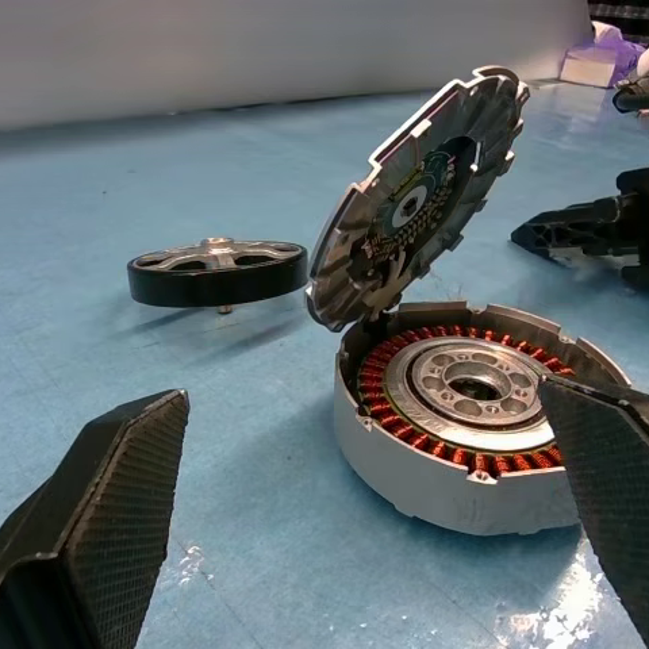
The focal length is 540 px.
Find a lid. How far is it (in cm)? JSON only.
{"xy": [395, 219], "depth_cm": 16.9}
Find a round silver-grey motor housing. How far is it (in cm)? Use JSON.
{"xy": [454, 395], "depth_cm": 16.8}
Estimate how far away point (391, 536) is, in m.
0.16
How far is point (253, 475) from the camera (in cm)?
17.9
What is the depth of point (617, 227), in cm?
28.6
